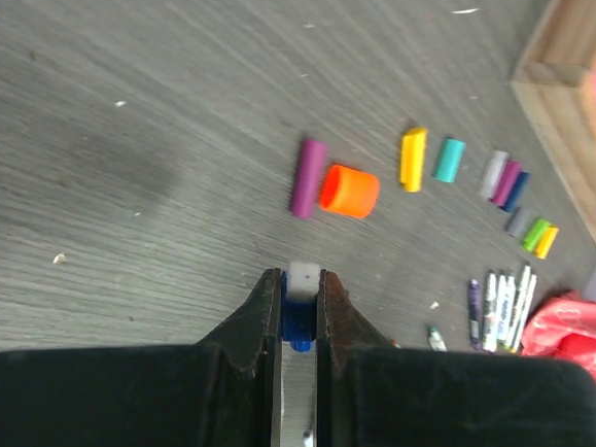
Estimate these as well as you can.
The surface at (173,111) lies at a distance from the surface at (290,357) of about 176 mm.
Relative to the camera, the surface at (433,251) is deeper than the surface at (433,97) by 69 mm.
Relative to the surface at (220,212), the surface at (290,357) is further back by 72 mm.
The actual distance between the surface at (433,251) and the surface at (433,97) is close to 129 mm.
The vector from the surface at (250,278) to the surface at (563,178) has a length of 406 mm.
The surface at (250,278) sits 223 mm from the camera.
Seen from the camera, the surface at (563,178) lies at a depth of 450 mm.
